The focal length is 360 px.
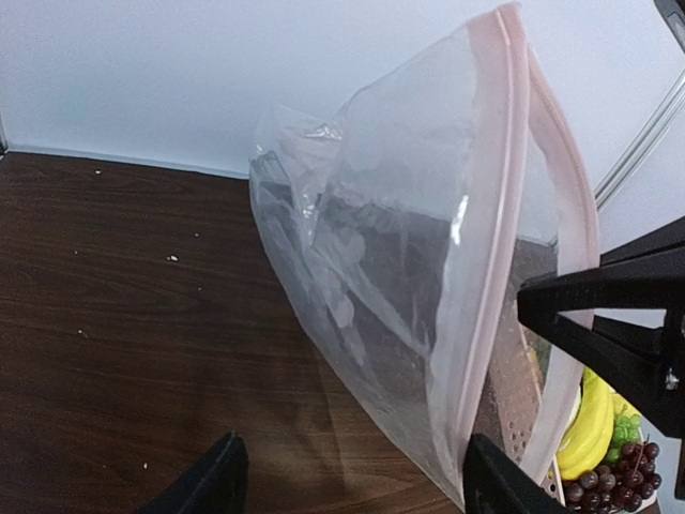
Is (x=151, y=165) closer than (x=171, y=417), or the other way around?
(x=171, y=417)

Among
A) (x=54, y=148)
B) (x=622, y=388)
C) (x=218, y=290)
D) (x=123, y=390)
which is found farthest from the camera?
(x=54, y=148)

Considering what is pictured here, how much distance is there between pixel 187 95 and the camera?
43.9 cm

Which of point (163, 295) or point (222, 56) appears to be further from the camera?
point (222, 56)

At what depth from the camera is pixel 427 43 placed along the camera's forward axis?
42.7 centimetres

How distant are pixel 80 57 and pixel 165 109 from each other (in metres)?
0.162

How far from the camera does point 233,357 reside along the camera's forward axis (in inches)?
13.55

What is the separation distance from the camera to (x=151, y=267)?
37.3cm

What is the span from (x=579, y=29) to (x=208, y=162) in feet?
2.085

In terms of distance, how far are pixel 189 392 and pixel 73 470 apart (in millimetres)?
138

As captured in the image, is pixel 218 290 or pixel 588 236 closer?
pixel 588 236

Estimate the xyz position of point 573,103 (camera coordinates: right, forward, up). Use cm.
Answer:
(38.9, 50.7, 28.9)

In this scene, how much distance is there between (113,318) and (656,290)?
1.356 feet

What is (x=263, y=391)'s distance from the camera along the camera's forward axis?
13.09 inches

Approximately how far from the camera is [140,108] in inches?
17.20

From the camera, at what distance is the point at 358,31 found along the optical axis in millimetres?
408

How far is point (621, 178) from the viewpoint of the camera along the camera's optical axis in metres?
0.612

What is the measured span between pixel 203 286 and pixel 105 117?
33.2 cm

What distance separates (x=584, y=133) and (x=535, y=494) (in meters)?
0.706

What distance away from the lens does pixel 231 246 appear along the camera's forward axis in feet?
1.429

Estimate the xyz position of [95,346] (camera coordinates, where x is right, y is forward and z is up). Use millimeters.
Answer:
(-254, 290, -78)

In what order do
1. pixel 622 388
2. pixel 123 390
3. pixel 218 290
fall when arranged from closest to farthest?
pixel 622 388
pixel 123 390
pixel 218 290

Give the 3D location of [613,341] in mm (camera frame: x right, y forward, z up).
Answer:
(97, 108, -27)
